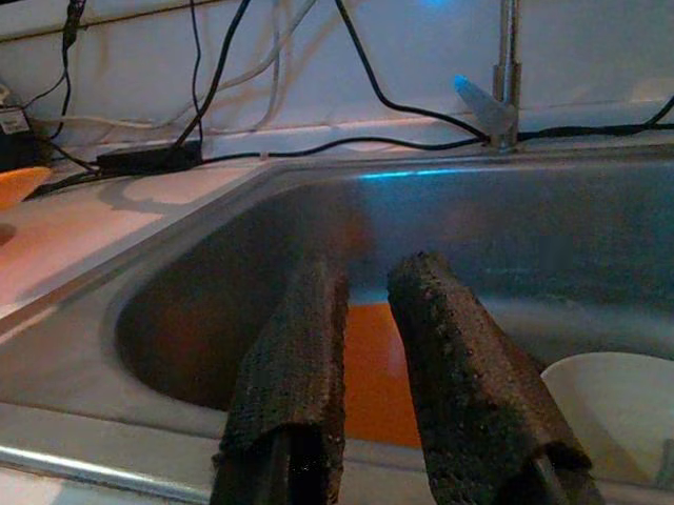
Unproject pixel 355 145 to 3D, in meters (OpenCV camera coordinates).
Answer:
(0.025, -0.127, 0.523)

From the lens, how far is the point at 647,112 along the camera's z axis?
0.432 meters

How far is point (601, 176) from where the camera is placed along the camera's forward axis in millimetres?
382

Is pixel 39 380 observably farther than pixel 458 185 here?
No

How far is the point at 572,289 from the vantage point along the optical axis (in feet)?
1.385

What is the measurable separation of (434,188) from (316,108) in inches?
7.76

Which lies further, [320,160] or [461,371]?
[320,160]

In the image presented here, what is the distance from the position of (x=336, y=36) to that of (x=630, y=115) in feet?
1.078

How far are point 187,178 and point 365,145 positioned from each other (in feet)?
0.721

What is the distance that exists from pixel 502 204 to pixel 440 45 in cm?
18.8

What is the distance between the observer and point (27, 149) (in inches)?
24.80

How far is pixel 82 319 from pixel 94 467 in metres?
0.110

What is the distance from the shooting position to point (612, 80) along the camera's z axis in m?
0.434

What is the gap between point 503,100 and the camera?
0.423 m

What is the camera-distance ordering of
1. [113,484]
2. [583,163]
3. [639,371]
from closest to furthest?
[113,484] < [639,371] < [583,163]

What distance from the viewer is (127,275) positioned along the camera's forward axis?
26.3 centimetres

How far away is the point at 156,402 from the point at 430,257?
0.116 meters

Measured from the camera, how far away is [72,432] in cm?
14.2

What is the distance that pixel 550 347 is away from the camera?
0.403m

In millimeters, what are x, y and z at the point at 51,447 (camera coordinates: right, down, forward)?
(-92, 65, 137)

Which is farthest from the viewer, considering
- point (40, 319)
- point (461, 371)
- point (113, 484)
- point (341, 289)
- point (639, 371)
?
point (639, 371)

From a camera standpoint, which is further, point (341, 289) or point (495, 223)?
point (495, 223)

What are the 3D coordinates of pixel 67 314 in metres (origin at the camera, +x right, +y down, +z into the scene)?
(-0.142, 0.035, 0.224)
